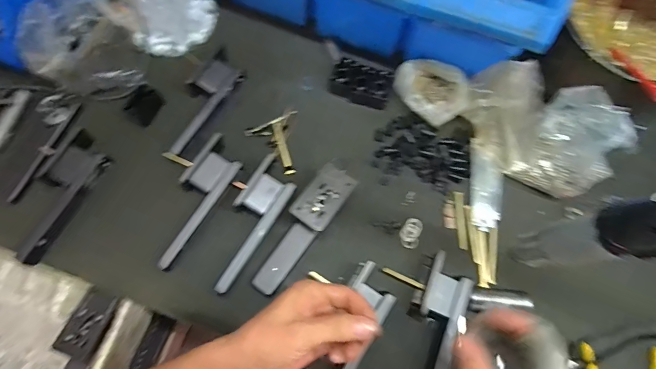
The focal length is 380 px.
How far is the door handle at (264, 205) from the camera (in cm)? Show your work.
Opposite edges: (291, 182), (216, 292)
Real size: about 17.7 cm
Size in pixels = sqrt((291 - 216)^2 + (292 - 182)^2) = 133 px
Distance = focal length * real size / size in pixels = 380 * 17.7 / 133 = 50.6 cm
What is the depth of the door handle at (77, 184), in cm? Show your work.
Opposite edges: (97, 152), (18, 261)
Real size: about 18.3 cm
Size in pixels = sqrt((97 - 18)^2 + (261 - 152)^2) = 135 px
Distance = focal length * real size / size in pixels = 380 * 18.3 / 135 = 51.5 cm
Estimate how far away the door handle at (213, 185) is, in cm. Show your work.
Opposite edges: (237, 161), (159, 268)
Real size: about 18.0 cm
Size in pixels = sqrt((237 - 159)^2 + (268 - 161)^2) = 132 px
Distance = focal length * real size / size in pixels = 380 * 18.0 / 132 = 51.8 cm
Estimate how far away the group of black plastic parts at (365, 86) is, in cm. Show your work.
Opposite edges: (331, 72), (392, 91)
Real size: about 9.8 cm
Size in pixels = sqrt((392 - 331)^2 + (91 - 72)^2) = 64 px
Distance = focal length * real size / size in pixels = 380 * 9.8 / 64 = 58.2 cm
